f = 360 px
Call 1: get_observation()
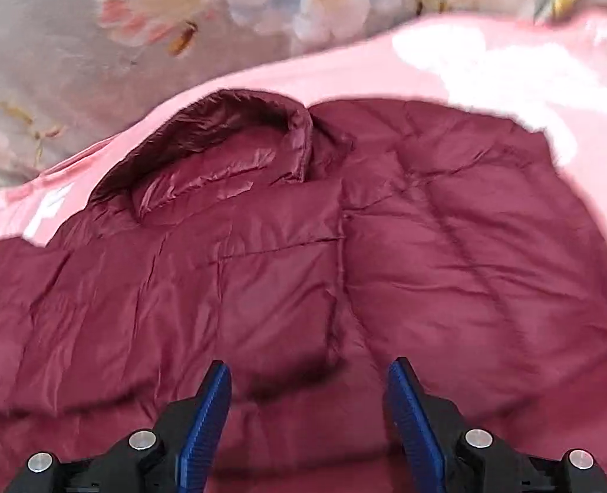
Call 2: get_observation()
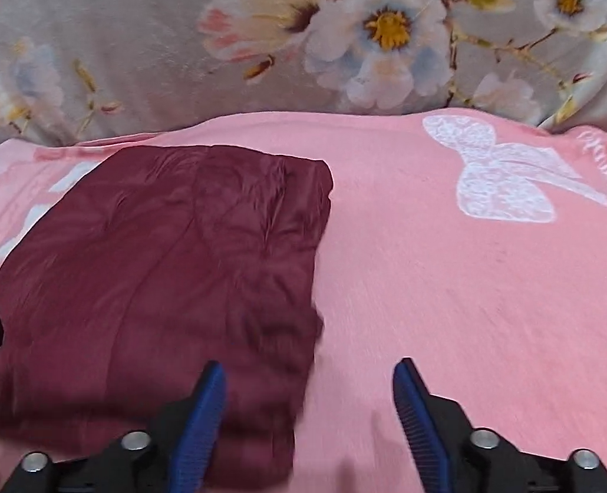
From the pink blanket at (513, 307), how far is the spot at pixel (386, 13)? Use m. approx. 0.414 meters
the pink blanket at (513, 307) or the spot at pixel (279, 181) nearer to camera the pink blanket at (513, 307)
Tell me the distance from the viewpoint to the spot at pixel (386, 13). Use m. approx. 0.416 meters
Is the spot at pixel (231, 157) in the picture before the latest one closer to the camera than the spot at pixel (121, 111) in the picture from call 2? yes
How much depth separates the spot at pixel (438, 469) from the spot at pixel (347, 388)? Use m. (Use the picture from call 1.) approx. 0.076 meters
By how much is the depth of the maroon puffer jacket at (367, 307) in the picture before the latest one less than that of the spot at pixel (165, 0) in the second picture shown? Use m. 0.221 meters
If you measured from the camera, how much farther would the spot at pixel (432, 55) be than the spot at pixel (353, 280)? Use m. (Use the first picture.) approx. 0.176 meters
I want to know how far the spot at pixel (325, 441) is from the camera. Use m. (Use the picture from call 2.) approx. 0.154 meters
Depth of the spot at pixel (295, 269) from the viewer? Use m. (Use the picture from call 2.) approx. 0.174 meters
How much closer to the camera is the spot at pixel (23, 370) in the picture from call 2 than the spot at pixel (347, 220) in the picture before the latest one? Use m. 0.068 meters
